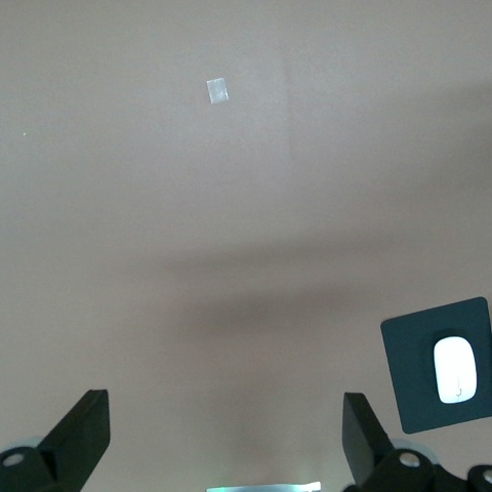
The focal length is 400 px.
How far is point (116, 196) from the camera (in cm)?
57.4
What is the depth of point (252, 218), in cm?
57.7
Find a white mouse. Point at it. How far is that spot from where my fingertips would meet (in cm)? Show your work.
Where the fingertips would meet: pixel (227, 400), depth: about 16.4 cm
White mouse: pixel (452, 351), depth: about 59.6 cm
Ahead = object depth - fingertip depth = 59.6 - 16.4 = 43.2 cm
Right of the fingertips: about 31.3 cm
Down from the fingertips: about 9.0 cm
Straight-line distance = sqrt(ahead^2 + right^2 + down^2) = sqrt(43.2^2 + 31.3^2 + 9.0^2) = 54.1 cm
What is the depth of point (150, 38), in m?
0.525
